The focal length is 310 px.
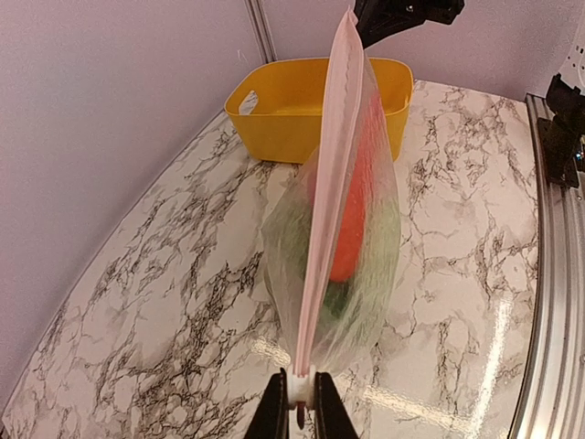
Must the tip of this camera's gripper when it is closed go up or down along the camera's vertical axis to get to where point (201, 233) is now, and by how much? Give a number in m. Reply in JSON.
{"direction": "up", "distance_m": 0.040}

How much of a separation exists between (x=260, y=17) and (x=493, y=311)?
880mm

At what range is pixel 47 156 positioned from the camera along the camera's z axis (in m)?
0.402

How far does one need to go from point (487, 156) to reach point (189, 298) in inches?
21.56

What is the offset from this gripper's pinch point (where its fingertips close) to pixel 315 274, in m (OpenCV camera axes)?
(0.005, -0.037, 0.008)

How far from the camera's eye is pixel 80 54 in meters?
0.395

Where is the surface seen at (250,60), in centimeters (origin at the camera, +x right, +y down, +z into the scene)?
(-13.5, -47.0, 79.0)

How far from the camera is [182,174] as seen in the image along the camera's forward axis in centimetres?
59.8

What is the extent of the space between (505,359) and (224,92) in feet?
2.659

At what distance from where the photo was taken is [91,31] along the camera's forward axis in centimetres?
39.4

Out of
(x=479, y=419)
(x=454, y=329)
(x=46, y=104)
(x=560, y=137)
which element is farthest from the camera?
(x=560, y=137)

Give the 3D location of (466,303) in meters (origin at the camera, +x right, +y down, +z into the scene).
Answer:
(0.208, 0.096, 0.335)

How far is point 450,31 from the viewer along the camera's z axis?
1.846 feet

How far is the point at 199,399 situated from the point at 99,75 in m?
0.562

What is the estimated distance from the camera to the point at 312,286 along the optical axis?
0.326 ft

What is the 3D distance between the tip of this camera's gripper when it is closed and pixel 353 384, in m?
0.257

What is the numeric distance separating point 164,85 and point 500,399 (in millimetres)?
788

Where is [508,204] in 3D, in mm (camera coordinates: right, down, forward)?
(329, -33, 405)

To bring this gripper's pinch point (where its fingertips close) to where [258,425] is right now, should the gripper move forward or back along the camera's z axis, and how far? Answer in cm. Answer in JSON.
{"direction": "back", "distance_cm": 2.9}

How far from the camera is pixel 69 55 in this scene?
1.234ft

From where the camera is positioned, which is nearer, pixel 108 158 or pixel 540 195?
pixel 540 195

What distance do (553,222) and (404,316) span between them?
0.960 feet

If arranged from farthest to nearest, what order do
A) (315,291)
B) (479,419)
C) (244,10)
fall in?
(244,10)
(479,419)
(315,291)

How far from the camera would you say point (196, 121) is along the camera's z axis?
692 millimetres

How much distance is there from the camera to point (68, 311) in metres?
0.444

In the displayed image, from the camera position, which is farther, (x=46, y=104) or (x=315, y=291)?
(x=46, y=104)

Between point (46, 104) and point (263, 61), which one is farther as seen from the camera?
point (263, 61)
